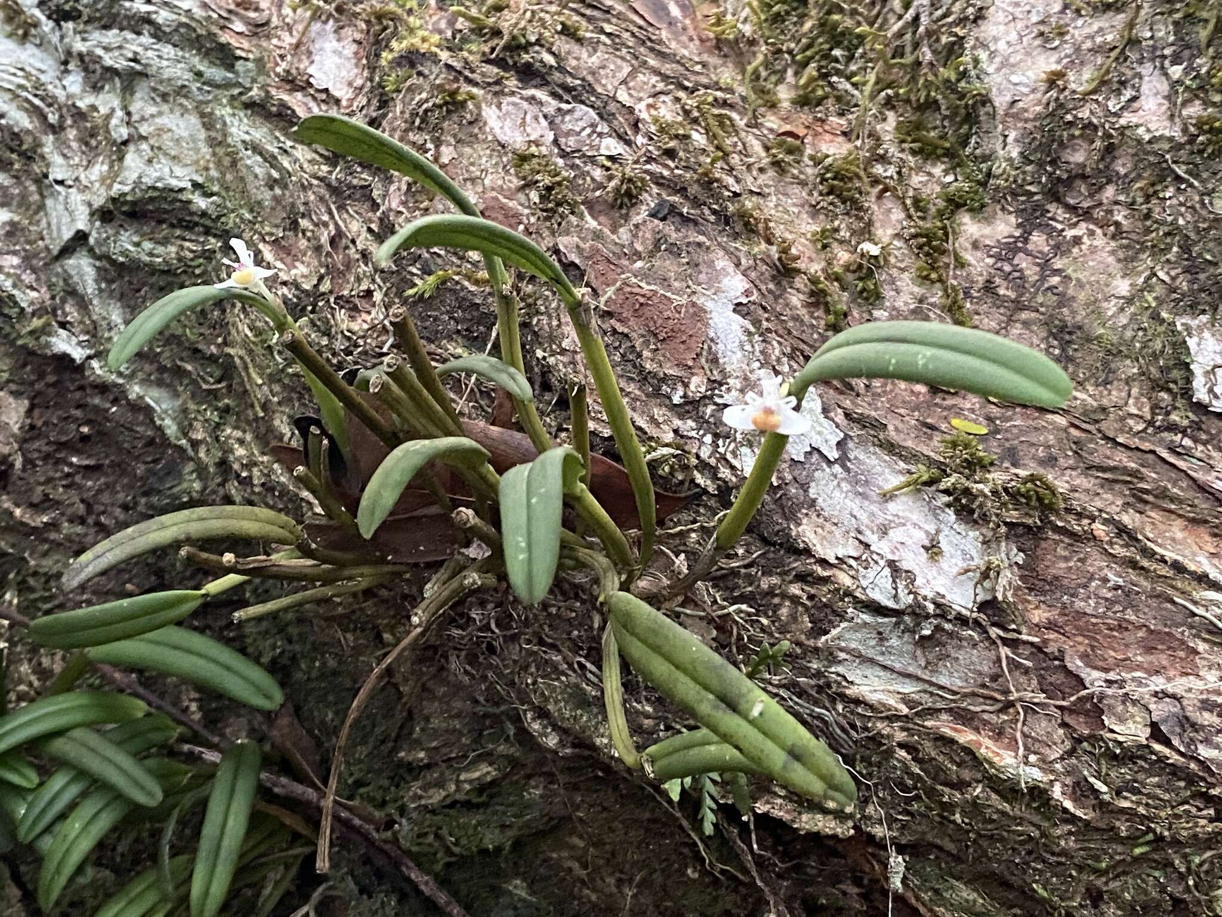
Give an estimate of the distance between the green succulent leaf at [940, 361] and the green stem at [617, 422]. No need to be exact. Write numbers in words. Seven centimetres.
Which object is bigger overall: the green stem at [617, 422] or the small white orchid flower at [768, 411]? The green stem.
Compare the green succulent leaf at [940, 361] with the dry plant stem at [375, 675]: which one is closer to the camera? The green succulent leaf.
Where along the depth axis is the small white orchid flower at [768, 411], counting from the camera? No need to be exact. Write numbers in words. Eighteen centimetres.
